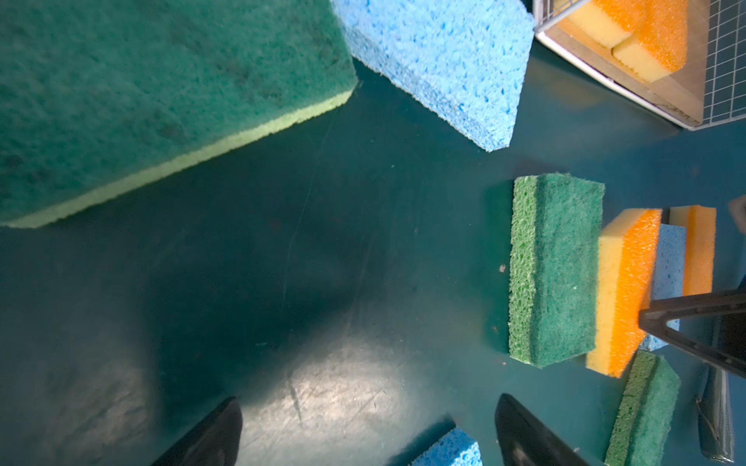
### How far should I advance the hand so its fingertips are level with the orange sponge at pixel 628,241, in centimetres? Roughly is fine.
10 centimetres

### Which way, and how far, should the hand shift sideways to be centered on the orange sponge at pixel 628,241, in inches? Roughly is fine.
7 inches right

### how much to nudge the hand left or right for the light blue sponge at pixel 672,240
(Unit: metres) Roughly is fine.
0.31 metres right

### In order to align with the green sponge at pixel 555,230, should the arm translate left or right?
right

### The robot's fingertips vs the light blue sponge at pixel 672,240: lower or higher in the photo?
lower

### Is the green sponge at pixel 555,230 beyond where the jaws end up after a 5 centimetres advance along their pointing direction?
yes

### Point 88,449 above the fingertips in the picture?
no

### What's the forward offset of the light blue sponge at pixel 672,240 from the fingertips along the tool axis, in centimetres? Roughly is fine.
17 centimetres

